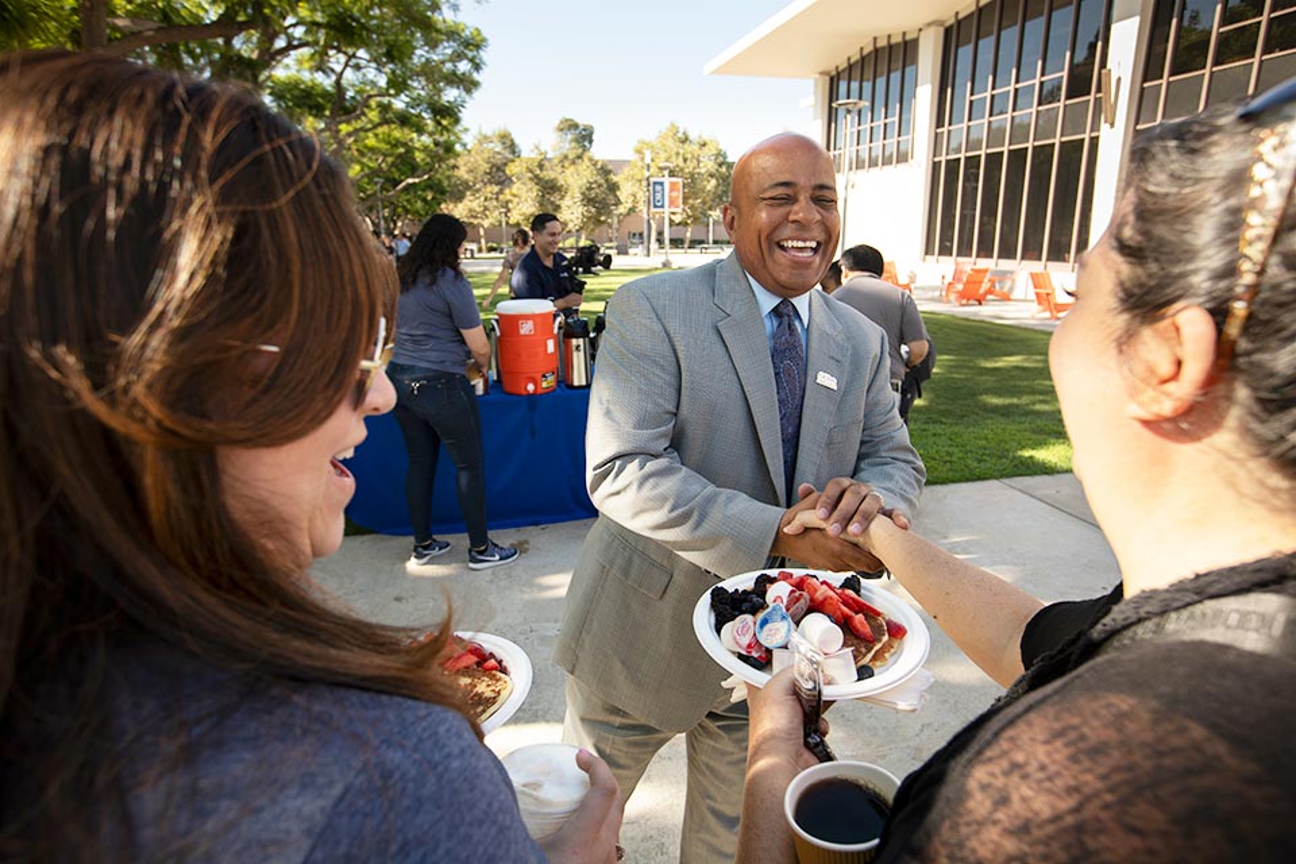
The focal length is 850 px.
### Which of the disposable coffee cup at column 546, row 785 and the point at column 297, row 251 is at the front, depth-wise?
the point at column 297, row 251

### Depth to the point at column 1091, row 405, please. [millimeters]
about 715 millimeters

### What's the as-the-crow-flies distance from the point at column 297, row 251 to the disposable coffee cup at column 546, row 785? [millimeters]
about 546 millimeters

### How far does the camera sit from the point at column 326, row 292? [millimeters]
about 598 millimeters

